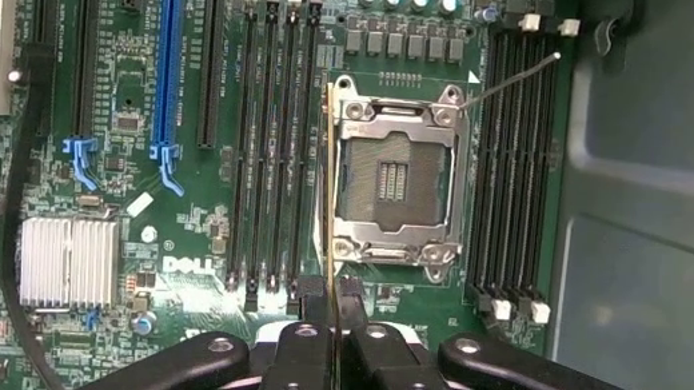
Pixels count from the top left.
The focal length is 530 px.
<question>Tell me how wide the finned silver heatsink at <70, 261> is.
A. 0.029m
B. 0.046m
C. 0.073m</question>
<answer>B.</answer>
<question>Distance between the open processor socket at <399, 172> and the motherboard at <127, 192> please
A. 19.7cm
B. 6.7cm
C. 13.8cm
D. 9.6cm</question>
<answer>C.</answer>
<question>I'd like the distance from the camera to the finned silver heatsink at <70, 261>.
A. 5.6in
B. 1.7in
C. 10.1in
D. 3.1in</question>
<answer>C.</answer>
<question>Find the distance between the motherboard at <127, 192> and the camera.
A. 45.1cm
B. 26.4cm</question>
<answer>B.</answer>
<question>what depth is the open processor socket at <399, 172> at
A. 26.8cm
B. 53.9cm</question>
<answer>A.</answer>
